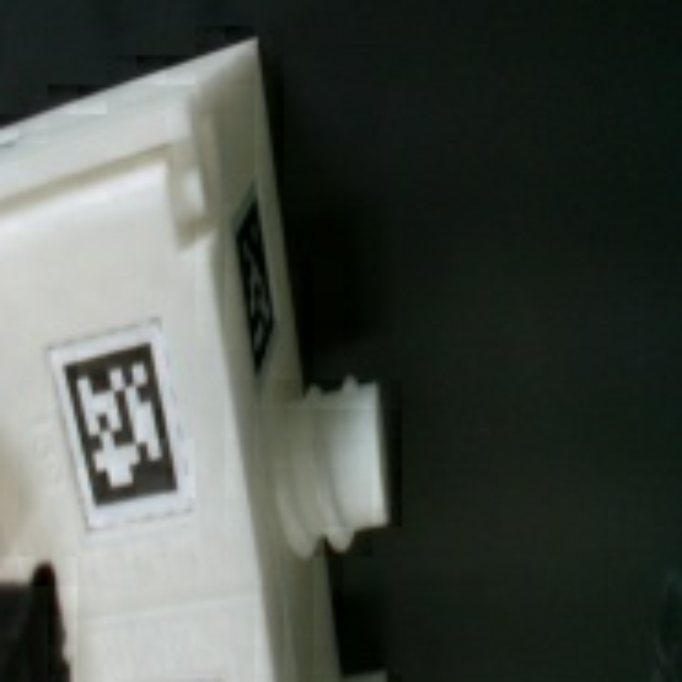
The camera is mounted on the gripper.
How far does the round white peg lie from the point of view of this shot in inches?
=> It's 5.6 inches away.
